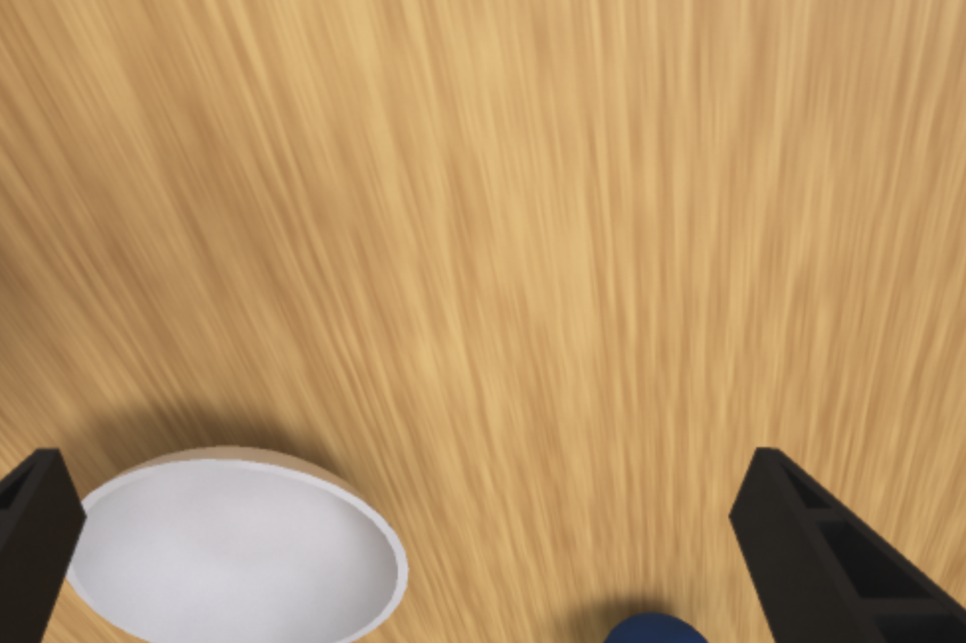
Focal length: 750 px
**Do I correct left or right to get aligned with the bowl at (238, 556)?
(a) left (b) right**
a

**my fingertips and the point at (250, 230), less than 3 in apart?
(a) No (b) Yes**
a

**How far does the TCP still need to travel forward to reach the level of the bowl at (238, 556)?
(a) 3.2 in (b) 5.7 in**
a

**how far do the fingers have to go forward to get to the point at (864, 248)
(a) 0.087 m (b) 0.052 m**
a

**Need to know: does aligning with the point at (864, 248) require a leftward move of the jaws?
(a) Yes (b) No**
b

